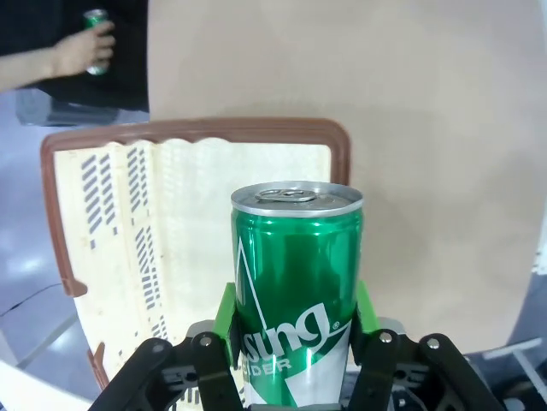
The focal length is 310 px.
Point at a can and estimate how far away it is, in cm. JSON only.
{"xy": [297, 230], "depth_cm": 10.0}
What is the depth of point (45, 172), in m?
0.21
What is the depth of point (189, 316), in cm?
47.3
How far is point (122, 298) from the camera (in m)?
0.34
